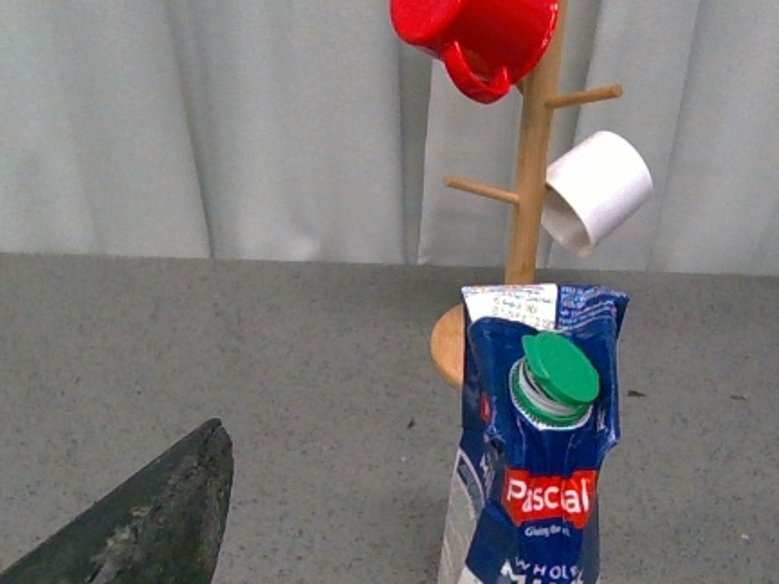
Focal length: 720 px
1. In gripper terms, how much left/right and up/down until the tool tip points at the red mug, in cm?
left by 0.2 / up by 1.9
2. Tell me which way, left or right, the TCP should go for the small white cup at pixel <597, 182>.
right
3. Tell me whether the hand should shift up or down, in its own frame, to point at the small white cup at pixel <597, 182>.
down
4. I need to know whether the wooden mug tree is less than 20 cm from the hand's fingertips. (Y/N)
N
